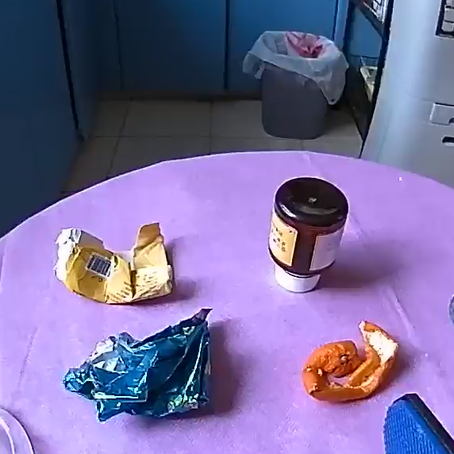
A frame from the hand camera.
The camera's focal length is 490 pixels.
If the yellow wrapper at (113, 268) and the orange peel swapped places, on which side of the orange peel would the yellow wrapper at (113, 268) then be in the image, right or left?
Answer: right
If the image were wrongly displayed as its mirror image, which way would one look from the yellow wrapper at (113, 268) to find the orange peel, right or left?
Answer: left
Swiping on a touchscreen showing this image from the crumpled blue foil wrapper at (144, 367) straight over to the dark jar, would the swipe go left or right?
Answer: right
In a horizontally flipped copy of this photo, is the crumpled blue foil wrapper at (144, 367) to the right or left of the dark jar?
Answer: right
